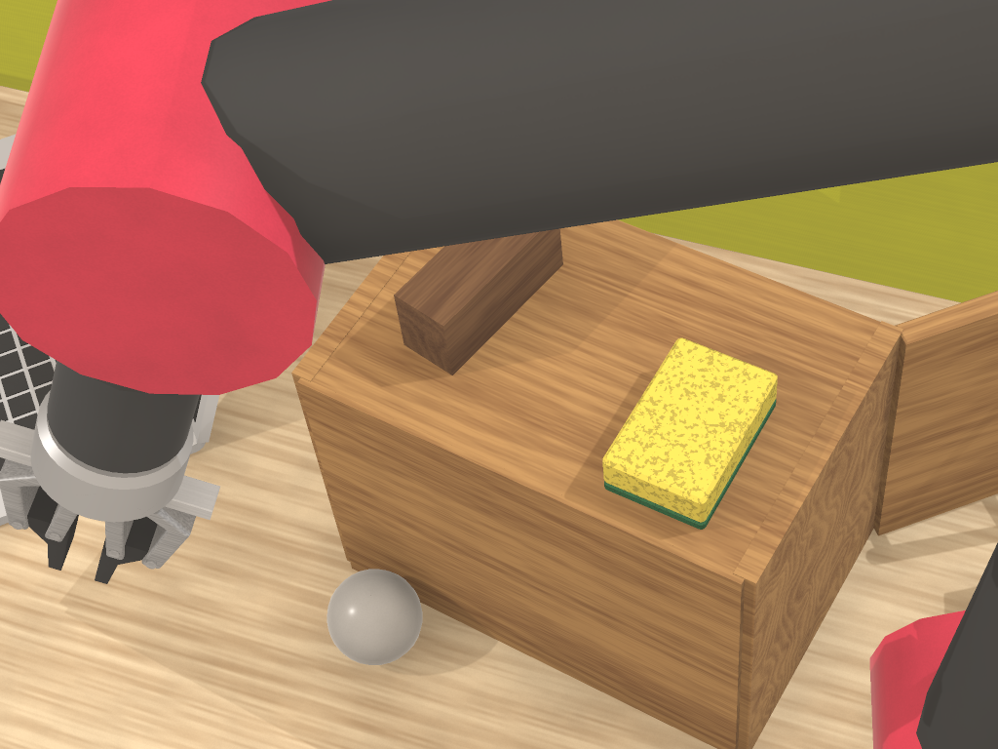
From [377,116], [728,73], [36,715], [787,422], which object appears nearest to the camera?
[728,73]

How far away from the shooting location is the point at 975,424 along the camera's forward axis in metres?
1.082

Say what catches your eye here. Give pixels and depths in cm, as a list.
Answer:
- sponge [690,433]: 93.7 cm

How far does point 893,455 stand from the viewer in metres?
1.078

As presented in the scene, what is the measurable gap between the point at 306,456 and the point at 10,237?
0.675m

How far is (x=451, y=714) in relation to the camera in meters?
1.105

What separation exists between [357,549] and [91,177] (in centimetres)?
62.8

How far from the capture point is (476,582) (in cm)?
108.4

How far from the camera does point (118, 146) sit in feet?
1.778

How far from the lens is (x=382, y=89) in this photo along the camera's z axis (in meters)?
0.532

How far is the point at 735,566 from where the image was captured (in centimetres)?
92.1

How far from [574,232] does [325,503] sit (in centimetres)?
26.6

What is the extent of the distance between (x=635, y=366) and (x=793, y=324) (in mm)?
88

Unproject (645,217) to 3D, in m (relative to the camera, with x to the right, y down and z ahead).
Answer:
(0.126, -0.135, 1.616)

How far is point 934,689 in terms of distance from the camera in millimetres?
809

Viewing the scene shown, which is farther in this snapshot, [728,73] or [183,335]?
[183,335]

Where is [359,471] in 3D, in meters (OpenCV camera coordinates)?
(-0.079, 0.054, 1.055)

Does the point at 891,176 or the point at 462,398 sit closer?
the point at 891,176
